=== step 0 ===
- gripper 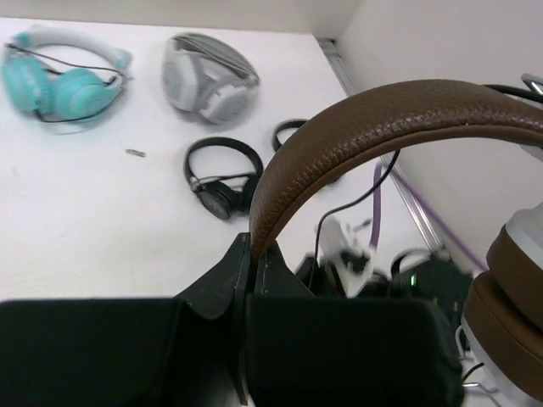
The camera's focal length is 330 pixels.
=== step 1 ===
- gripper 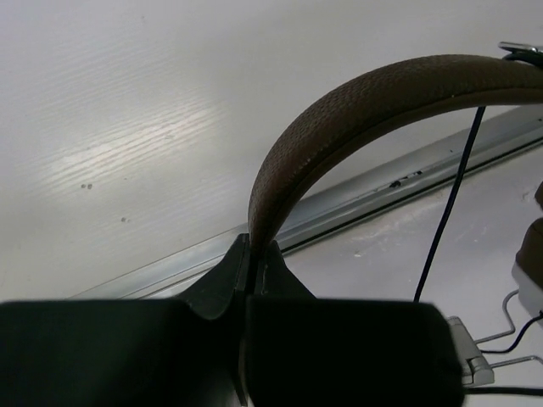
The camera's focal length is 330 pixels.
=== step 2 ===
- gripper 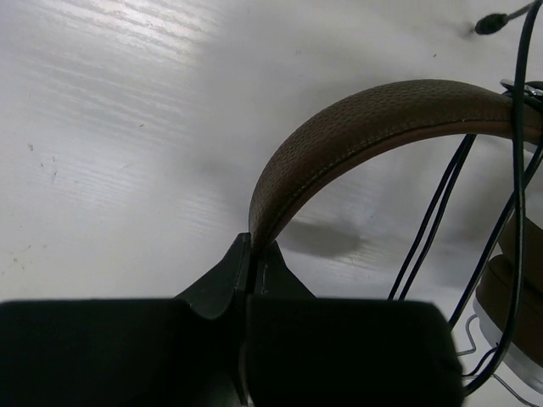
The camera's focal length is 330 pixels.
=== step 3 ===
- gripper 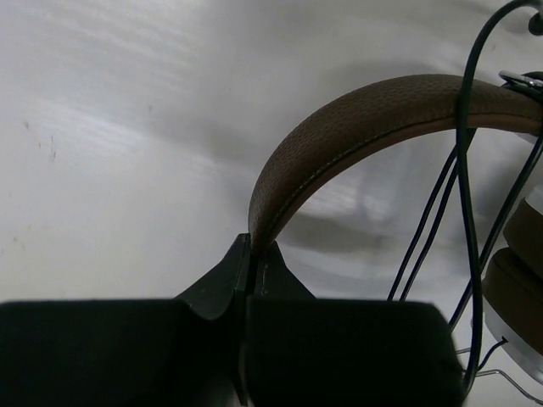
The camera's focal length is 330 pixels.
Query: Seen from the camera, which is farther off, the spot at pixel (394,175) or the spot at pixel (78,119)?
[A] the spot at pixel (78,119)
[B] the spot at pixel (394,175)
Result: B
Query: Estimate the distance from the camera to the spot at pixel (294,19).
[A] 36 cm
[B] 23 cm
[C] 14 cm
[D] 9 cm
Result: C
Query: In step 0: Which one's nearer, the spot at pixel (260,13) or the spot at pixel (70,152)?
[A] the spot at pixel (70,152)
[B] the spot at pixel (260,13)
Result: A
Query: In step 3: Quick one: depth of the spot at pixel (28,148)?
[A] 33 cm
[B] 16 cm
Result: B
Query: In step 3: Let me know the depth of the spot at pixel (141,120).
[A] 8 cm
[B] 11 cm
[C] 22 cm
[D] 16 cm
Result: D
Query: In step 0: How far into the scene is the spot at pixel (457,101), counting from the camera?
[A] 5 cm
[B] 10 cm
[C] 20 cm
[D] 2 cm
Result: B
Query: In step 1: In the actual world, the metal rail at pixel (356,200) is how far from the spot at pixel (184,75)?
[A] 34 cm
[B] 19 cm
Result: B
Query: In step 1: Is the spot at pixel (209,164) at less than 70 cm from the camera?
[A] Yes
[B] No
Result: A
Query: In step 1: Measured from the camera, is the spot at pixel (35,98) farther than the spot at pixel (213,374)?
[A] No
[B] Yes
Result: B
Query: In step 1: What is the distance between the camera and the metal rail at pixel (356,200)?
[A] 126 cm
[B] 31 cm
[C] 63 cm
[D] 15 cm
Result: B
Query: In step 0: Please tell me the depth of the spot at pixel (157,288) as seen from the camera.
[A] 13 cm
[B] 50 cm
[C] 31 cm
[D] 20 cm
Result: B
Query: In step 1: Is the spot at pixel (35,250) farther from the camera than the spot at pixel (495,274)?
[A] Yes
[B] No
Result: B
